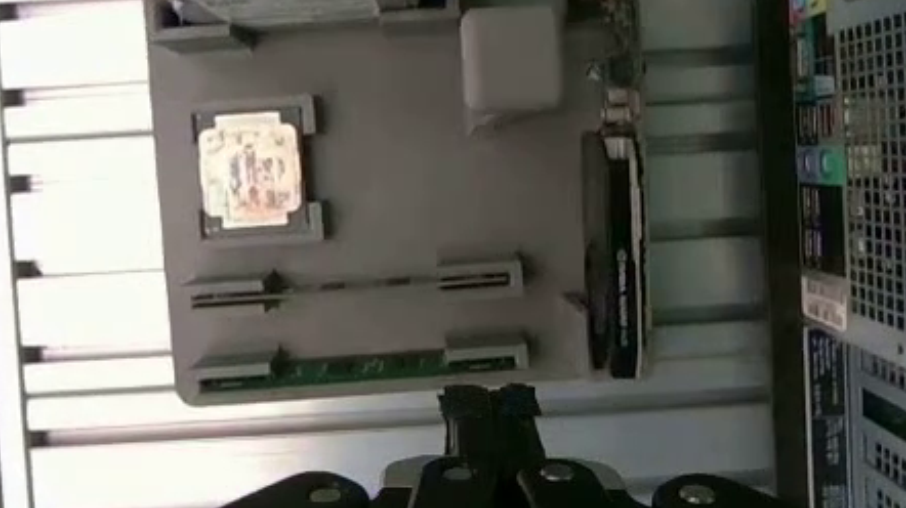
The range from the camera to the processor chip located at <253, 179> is 348 mm.
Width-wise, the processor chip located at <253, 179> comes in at 43 mm.
